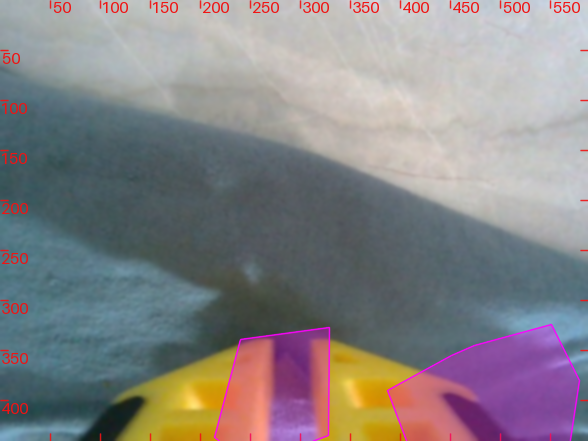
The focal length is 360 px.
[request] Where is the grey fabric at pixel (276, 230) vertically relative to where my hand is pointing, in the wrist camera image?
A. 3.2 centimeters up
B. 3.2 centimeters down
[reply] A
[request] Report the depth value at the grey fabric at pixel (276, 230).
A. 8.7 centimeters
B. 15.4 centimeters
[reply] A
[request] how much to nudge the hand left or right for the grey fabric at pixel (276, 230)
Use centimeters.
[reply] 0.4 centimeters to the left
